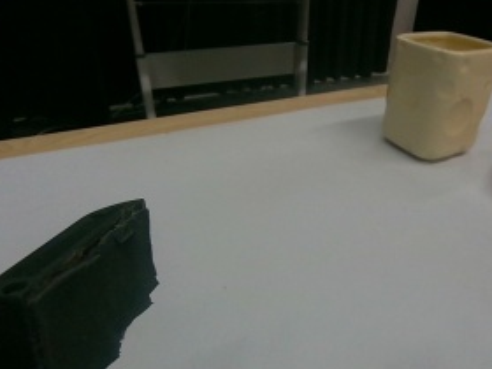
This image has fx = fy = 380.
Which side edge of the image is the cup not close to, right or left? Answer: left
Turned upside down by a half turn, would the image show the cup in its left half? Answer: yes
